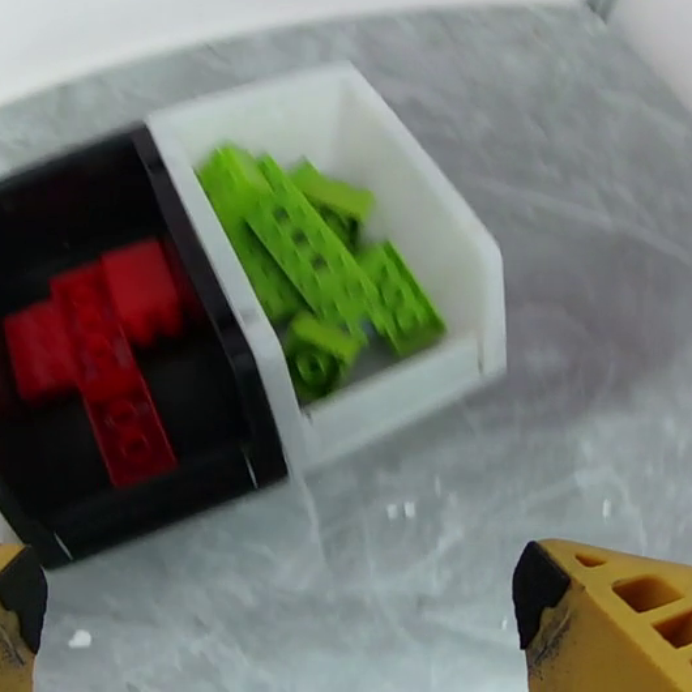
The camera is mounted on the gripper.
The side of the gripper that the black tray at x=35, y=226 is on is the left.
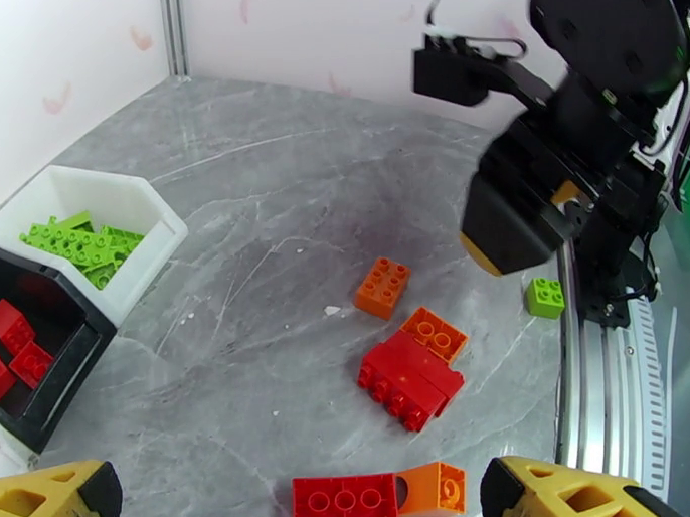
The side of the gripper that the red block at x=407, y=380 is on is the right.
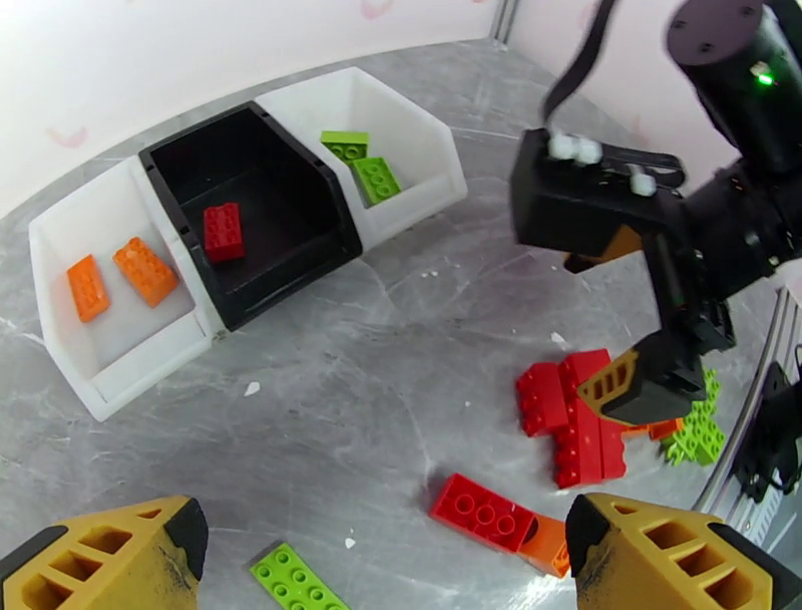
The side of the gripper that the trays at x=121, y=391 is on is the left.
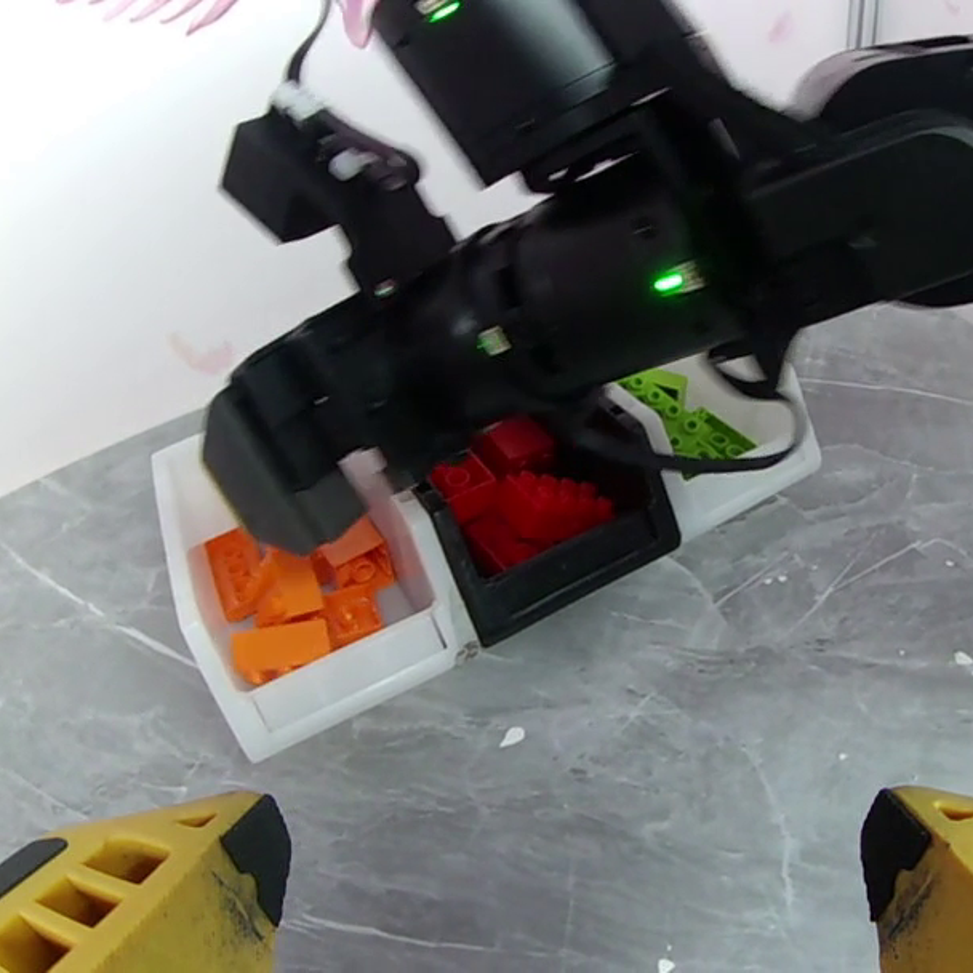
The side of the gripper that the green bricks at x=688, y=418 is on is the right.
